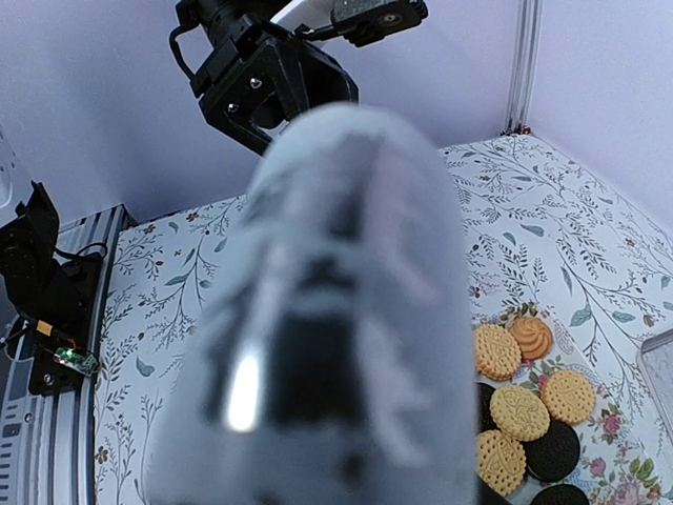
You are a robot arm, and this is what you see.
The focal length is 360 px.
Which way should the brown cookie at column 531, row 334 be pushed to move it toward the middle of the photo, right or left?
Answer:
left
Quick one, camera's view: which side of the brown cookie is farther from the gripper, right or left?
Answer:
right
